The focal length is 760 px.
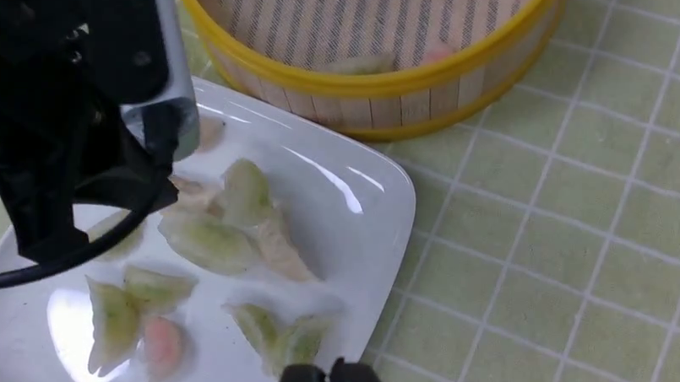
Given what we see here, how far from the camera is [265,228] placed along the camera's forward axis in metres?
0.47

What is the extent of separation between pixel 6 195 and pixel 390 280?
0.22 metres

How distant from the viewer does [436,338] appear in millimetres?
449

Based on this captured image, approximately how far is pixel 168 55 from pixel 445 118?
238 millimetres

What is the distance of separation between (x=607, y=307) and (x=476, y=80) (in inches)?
6.01

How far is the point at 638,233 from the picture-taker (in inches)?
18.22

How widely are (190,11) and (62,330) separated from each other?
0.700 feet

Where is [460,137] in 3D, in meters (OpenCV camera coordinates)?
(0.077, -0.034, 0.498)

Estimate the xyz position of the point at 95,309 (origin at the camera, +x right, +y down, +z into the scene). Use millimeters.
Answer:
(-148, 72, 454)

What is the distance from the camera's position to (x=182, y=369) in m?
0.45

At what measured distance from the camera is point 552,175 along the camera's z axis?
482mm

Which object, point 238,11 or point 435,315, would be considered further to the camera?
point 238,11

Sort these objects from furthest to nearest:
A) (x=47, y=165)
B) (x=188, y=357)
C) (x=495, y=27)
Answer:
1. (x=495, y=27)
2. (x=188, y=357)
3. (x=47, y=165)

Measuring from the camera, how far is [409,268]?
467 mm

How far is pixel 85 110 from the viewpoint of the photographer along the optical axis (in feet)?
1.01

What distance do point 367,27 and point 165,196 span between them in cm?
19.8

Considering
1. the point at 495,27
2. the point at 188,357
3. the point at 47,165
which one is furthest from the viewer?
the point at 495,27

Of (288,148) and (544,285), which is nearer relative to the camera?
(544,285)

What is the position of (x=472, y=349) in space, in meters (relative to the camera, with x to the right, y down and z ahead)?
(0.077, 0.092, 0.445)

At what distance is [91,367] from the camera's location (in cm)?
45.1

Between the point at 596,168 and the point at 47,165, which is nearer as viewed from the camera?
the point at 47,165

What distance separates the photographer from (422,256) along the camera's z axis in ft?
1.54

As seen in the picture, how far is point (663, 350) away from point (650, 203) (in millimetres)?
88
